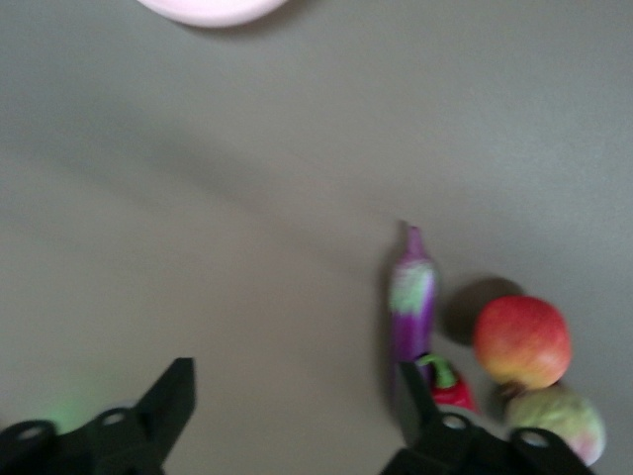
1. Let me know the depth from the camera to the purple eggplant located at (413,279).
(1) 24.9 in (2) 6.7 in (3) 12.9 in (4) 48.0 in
3
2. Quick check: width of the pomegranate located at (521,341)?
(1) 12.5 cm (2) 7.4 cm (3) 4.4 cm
2
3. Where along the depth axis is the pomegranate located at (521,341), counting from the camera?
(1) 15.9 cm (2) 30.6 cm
2
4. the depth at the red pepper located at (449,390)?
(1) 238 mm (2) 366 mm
2
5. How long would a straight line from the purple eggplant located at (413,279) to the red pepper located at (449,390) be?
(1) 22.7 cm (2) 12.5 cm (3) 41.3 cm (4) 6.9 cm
2
